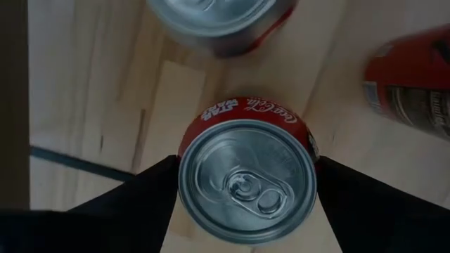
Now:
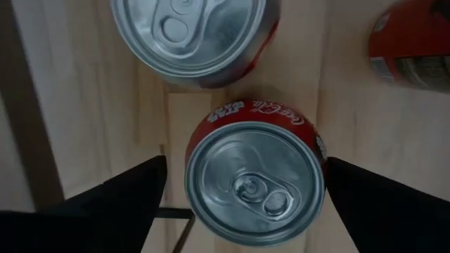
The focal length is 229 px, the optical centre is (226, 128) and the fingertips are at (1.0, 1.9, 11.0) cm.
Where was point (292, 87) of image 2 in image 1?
[285, 90]
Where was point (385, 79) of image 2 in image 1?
[372, 105]
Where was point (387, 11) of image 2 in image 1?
[391, 42]
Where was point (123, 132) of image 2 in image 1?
[107, 88]
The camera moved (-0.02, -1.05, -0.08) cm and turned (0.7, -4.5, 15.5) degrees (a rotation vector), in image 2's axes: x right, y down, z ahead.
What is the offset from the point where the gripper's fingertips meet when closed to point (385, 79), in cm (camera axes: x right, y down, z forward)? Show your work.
In image 1: (372, 105)
Lens distortion: small
Corrected for the turn = (372, 105) rotated by (-0.7, 4.5, -15.5) degrees = (386, 64)
Disparity in y = 64 − 79 = -15 px
Pixels from centre = 64 − 128 = -64 px
Depth = (focal length × move down − pixels from centre × move ahead) / disparity = (229 × (-1.05) − (-64) × (-0.08)) / (-15) = (-240.45 − 5.12) / (-15) = -245.57 / (-15) = 16.4 cm
Right of the camera ≈ 11.6 cm
Down from the camera ≈ -3.5 cm
Offset = (right, down, depth) − fingertips = (11.6, -3.5, 16.4) − (1.0, 1.9, 11.0) = (10.6, -5.4, 5.4) cm
Between the fingers? no
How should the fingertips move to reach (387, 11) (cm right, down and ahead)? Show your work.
In image 1: (391, 42)
Lens distortion: small
Corrected for the turn = (391, 42) rotated by (-0.7, 4.5, -15.5) degrees = (388, -5)
Disparity in y = -5 − 11 = -16 px
Pixels from centre = -5 − 128 = -133 px
Depth = (focal length × move down − pixels from centre × move ahead) / disparity = (229 × (-1.05) − (-133) × (-0.08)) / (-16) = (-240.45 − 10.64) / (-16) = -251.09 / (-16) = 15.7 cm
Right of the camera ≈ 11.2 cm
Down from the camera ≈ -8.2 cm
Offset = (right, down, depth) − fingertips = (11.2, -8.2, 15.7) − (1.0, 1.9, 11.0) = (10.2, -10.1, 4.7) cm
Between the fingers? no
